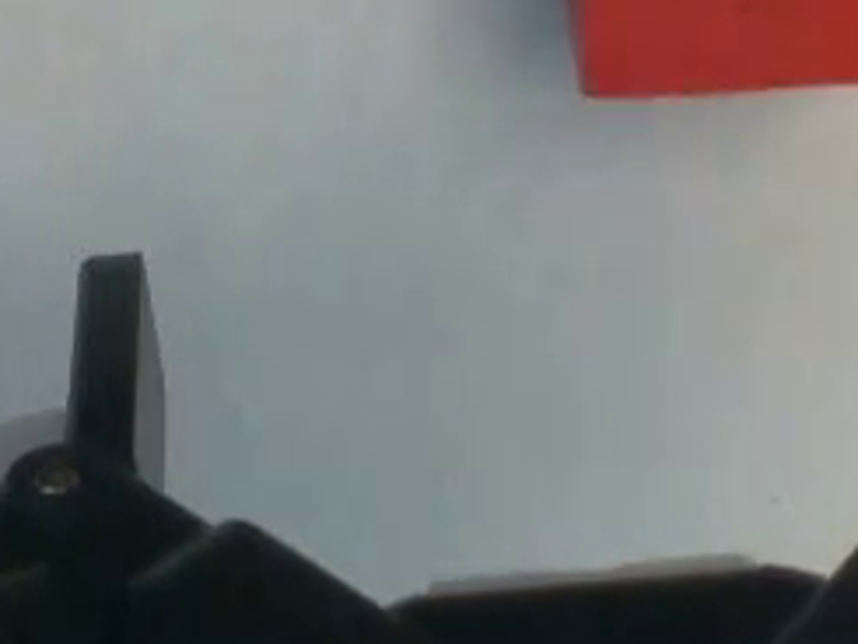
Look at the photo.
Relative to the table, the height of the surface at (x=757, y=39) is 5 cm.
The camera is 33 cm above the table.
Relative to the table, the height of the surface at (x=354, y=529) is 0 cm.
